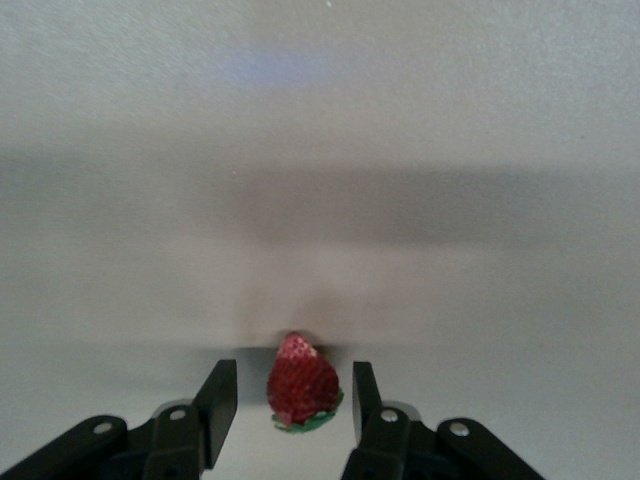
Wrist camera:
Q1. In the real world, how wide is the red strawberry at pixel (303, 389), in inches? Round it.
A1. 1

